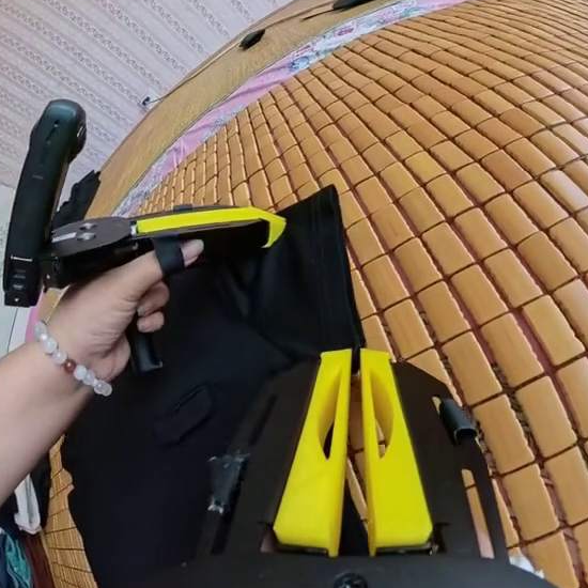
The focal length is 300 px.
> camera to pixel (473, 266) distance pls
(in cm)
It's about 15.6 centimetres away.
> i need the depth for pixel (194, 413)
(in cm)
23.2 centimetres, roughly.
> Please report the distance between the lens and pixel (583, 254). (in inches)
Looks like 4.6 inches.
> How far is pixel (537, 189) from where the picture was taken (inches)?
Looks like 5.8 inches.
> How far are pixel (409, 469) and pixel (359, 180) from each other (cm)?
Around 22.8 centimetres.
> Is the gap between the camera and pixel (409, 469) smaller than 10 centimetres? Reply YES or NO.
YES
